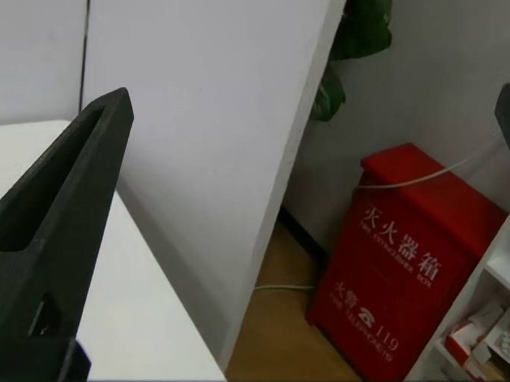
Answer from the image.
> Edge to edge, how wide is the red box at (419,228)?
0.318 metres.
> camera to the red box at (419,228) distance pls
1.096 metres.
